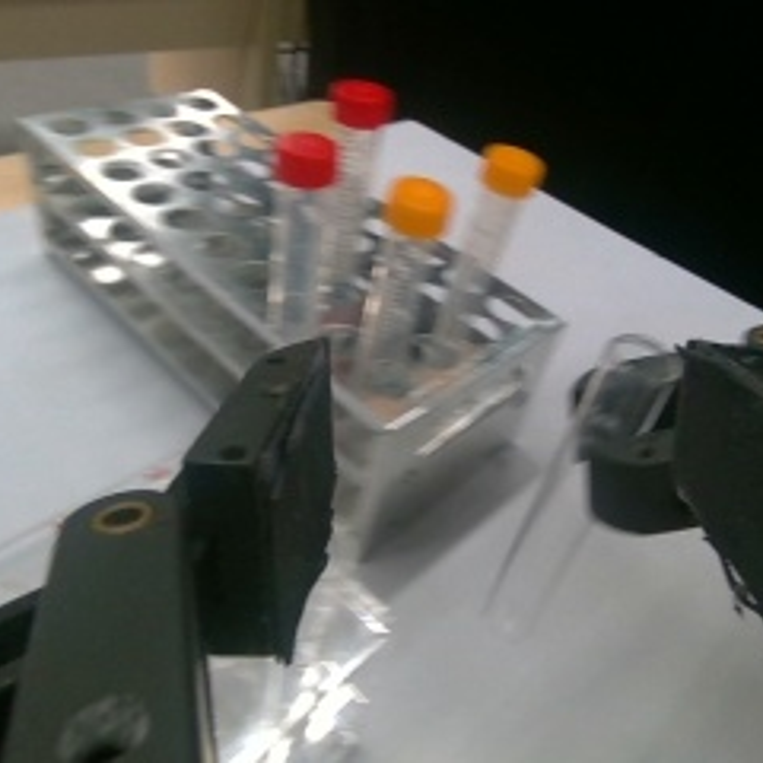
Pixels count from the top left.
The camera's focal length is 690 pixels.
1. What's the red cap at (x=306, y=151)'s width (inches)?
Maybe 0.7 in.
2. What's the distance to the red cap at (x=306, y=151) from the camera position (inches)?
Close to 8.2 in.
